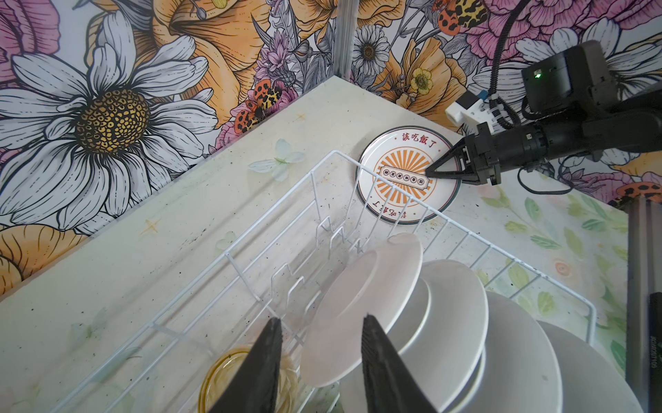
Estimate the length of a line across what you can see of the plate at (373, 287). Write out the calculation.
True size ≈ 15.2 cm
Opposite edges: (300, 373), (419, 241)
Size in the image = √((419 − 300)² + (373 − 241)²) = 178 px
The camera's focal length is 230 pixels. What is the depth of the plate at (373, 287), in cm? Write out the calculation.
Distance = focal length × true size ÷ size in the image = 230 × 15.2 ÷ 178 = 19.6 cm
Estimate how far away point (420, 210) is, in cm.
41.2
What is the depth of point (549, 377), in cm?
15.7
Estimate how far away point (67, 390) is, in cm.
27.3
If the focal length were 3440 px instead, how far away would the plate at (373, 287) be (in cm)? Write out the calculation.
Distance = focal length × true size ÷ size in the image = 3440 × 15.2 ÷ 178 = 293.8 cm
